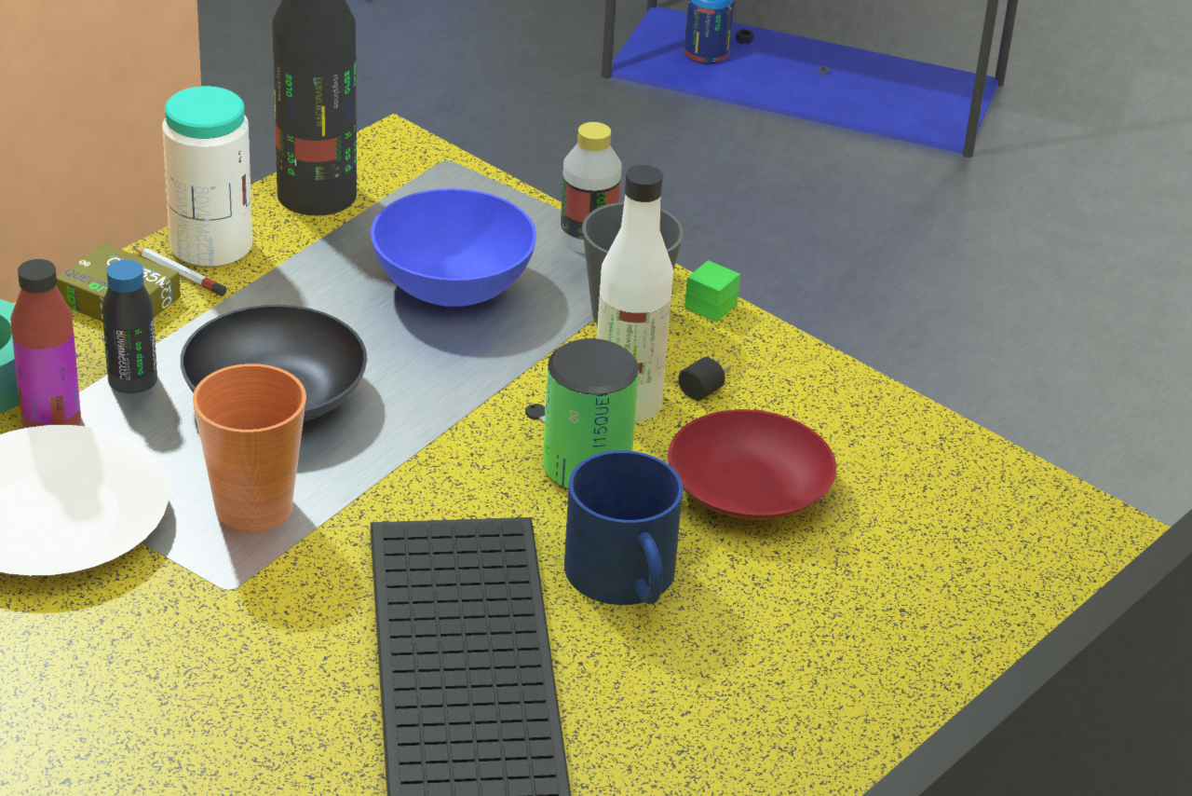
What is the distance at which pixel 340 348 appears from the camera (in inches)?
86.45

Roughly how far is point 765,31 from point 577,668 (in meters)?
2.449

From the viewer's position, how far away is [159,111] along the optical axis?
9.032 ft

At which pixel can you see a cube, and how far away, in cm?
(711, 291), 227.9 cm

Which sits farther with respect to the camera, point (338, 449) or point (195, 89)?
point (195, 89)

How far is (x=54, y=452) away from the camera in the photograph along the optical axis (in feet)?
6.815

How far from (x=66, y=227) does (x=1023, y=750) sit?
64.72 inches

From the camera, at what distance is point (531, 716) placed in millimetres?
1855

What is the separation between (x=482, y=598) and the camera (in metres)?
1.959

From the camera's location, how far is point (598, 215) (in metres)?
2.264

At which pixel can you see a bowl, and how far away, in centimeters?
(283,346), 221.1 centimeters

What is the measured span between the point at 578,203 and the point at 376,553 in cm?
48.4

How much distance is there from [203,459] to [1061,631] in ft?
3.120

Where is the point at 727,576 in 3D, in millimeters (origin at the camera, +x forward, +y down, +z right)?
(2016, 142, 105)

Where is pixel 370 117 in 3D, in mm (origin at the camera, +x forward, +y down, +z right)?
(3946, -436, -352)

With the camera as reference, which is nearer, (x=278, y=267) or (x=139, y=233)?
(x=278, y=267)

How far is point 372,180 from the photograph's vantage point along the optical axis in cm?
245.4

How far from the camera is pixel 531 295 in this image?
2312mm

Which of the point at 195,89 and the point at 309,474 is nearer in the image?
the point at 309,474
